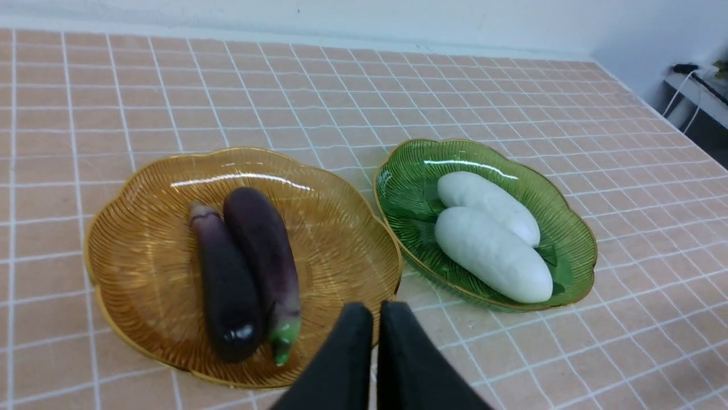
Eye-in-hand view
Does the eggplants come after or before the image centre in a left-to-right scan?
before
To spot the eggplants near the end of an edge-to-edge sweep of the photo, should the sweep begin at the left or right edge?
right
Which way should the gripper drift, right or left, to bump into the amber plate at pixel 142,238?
left
